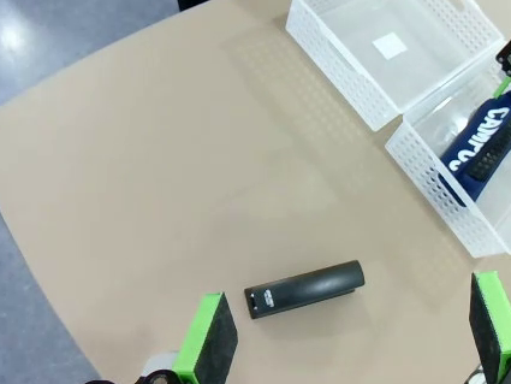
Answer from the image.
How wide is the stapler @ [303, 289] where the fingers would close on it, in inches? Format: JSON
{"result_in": 1.2}
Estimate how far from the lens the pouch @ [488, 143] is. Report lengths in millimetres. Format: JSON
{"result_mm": 511}
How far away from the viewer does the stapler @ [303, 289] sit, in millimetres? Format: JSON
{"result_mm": 416}
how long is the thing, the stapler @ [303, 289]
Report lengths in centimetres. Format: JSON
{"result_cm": 12.0}
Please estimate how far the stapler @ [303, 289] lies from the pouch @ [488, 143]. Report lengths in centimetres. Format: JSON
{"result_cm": 29.0}
